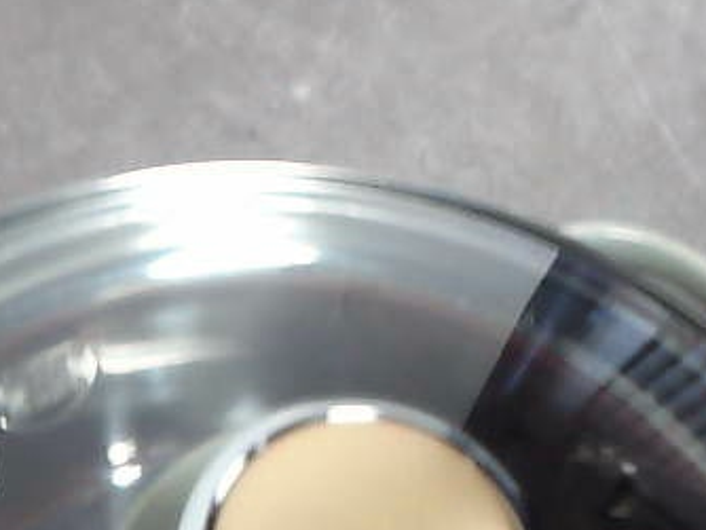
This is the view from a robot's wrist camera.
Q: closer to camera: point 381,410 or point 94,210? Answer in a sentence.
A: Of point 381,410 and point 94,210, the camera is closer to point 381,410.
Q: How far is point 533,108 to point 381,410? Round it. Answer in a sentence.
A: Measured in 3D, the distance from point 533,108 to point 381,410 is 37 cm.
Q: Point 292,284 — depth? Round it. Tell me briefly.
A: From the lens, point 292,284 is about 22 cm away.
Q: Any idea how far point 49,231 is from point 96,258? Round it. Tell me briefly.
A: The distance separating point 49,231 and point 96,258 is roughly 1 cm.
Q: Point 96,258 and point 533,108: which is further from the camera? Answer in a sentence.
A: Depth comparison of point 96,258 and point 533,108: the farther is point 533,108.
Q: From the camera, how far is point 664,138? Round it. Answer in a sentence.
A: From the look of it, point 664,138 is 47 cm from the camera.
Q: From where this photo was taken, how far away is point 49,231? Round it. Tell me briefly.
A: The range from the camera to point 49,231 is 21 cm.
